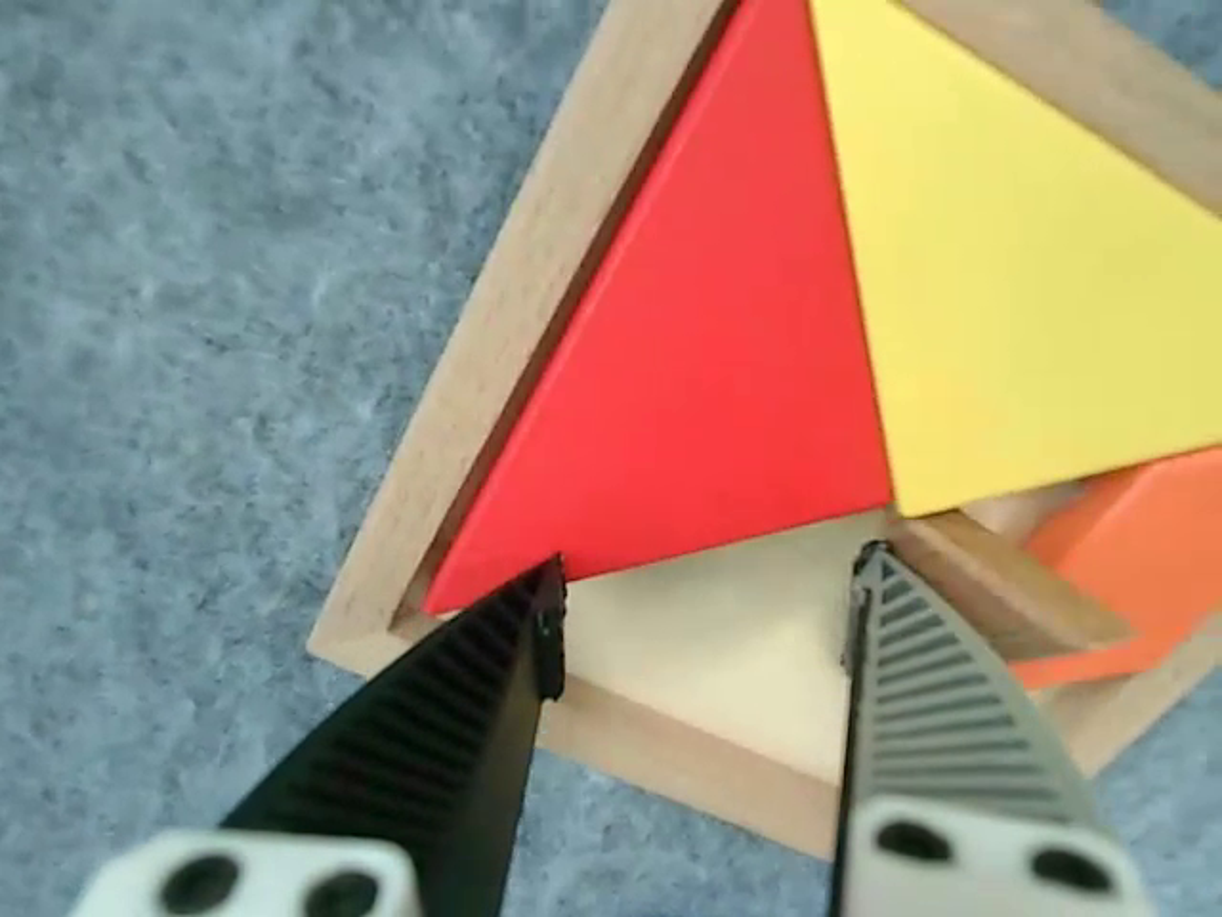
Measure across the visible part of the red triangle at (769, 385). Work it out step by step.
True size ≈ 4.1 cm
Edge pixels: (589, 290), (880, 445)
Apparent size = √((880 − 589)² + (445 − 290)²) = 330 px
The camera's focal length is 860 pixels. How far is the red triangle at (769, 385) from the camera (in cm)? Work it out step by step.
Distance from the camera = focal length × true size / apparent size = 860 × 4.1 / 330 = 10.7 cm
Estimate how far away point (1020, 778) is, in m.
0.080
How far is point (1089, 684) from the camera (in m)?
0.132
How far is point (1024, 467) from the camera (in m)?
0.109
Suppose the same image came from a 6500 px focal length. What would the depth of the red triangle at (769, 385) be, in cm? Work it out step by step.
Distance from the camera = focal length × true size / apparent size = 6500 × 4.1 / 330 = 80.8 cm
